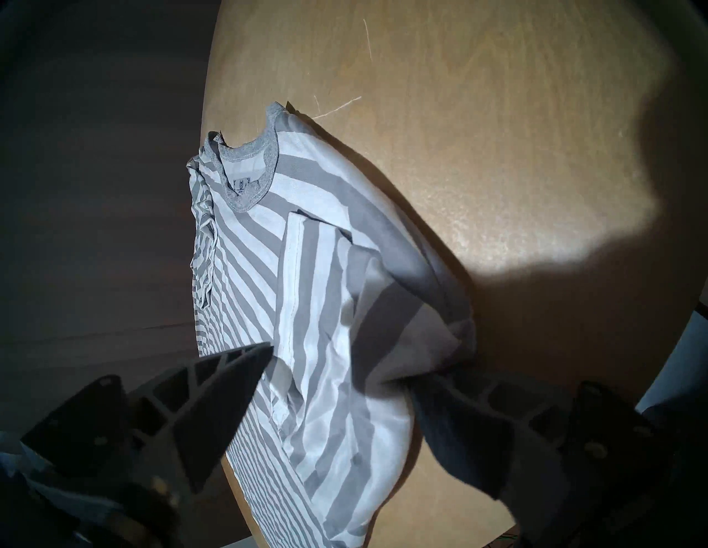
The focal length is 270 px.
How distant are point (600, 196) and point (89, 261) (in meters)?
1.23

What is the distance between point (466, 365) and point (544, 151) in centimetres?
7.0

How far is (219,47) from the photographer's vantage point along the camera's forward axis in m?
0.34

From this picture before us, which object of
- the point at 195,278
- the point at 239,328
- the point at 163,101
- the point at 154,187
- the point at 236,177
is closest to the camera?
the point at 236,177

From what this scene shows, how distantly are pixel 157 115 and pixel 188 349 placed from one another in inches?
38.38

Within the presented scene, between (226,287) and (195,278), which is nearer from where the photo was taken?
(226,287)

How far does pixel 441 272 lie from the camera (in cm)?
9.0

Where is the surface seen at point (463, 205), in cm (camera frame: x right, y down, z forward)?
(3.8, -2.2, 8.8)

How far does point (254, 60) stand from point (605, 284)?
30.6 cm

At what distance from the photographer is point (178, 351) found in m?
1.16

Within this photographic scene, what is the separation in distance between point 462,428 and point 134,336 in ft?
4.41

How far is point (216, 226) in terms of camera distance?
34.2cm

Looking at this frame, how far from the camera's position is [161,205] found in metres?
0.88

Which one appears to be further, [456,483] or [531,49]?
[456,483]

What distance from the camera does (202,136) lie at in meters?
0.43

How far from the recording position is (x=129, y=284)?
922 millimetres

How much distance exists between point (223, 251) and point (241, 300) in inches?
3.55

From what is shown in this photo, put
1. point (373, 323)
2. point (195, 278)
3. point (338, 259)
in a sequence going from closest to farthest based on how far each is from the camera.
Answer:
point (373, 323) < point (338, 259) < point (195, 278)

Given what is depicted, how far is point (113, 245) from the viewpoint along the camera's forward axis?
83.6 centimetres

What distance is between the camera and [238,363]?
8.6 centimetres

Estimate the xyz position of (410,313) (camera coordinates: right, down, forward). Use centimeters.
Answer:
(2.0, 1.4, 8.9)

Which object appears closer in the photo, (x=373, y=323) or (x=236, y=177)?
(x=373, y=323)

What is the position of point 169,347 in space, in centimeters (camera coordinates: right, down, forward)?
(-80.7, 33.7, 112.0)
